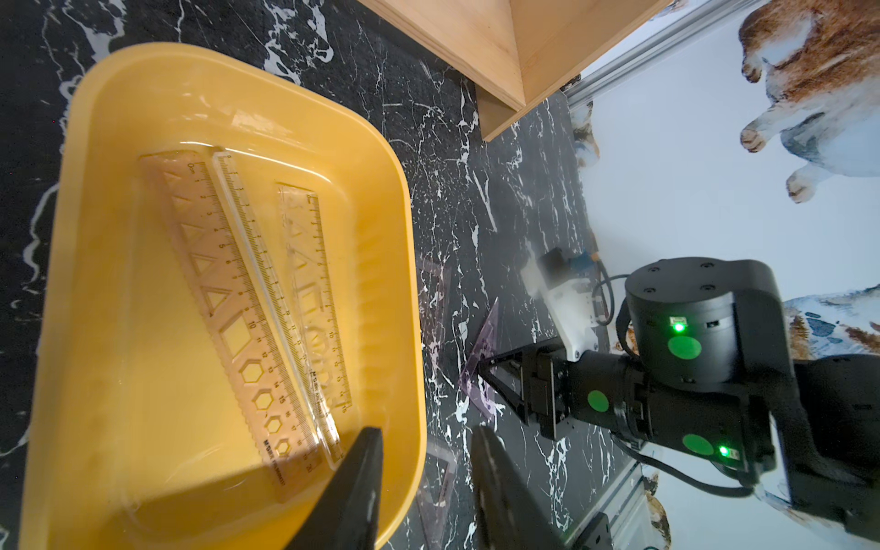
Hey, is the mustard-yellow storage box at (237, 76) within 4 inches of your fingertips right now? Reply YES or NO. Answer: NO
